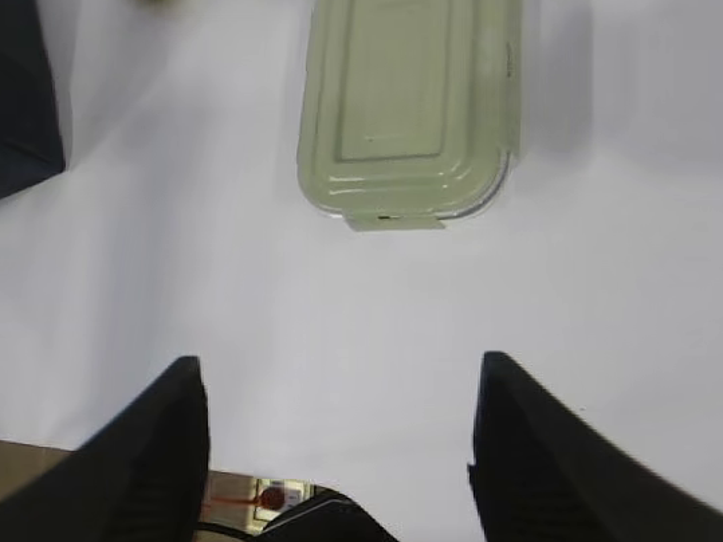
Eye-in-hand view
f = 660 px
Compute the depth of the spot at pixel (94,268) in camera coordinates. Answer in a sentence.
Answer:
It's roughly 43.7 cm from the lens.
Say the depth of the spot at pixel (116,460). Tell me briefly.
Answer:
Roughly 8.2 cm from the viewpoint.
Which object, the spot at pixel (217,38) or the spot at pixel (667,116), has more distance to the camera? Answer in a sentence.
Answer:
It would be the spot at pixel (217,38).
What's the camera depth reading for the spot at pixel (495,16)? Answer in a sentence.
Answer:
Its depth is about 30.4 cm.
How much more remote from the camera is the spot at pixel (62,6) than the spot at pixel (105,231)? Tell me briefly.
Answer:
by 6.7 cm
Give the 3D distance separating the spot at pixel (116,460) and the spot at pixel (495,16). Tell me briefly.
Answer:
About 27.9 cm apart.
